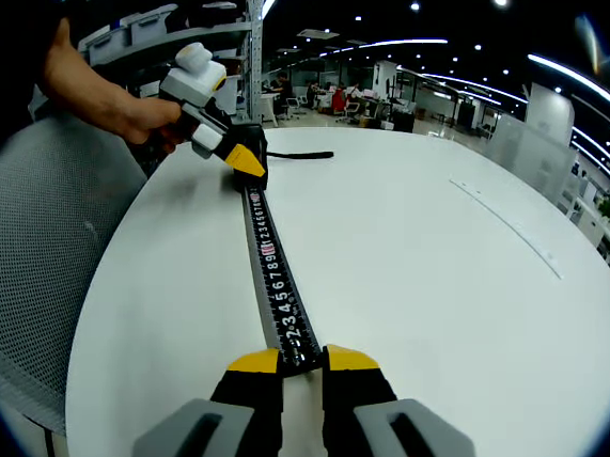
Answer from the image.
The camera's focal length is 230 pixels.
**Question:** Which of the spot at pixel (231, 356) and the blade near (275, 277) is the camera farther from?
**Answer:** The blade near (275, 277)

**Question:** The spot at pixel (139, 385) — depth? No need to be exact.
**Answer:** 9 centimeters

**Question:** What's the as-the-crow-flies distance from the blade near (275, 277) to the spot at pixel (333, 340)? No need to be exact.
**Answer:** 6 centimeters

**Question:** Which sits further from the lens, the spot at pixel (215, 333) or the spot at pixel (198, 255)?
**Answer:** The spot at pixel (198, 255)

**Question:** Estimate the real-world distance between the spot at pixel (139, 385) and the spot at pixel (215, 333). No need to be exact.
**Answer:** 7 centimeters

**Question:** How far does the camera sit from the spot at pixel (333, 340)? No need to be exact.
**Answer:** 14 centimeters

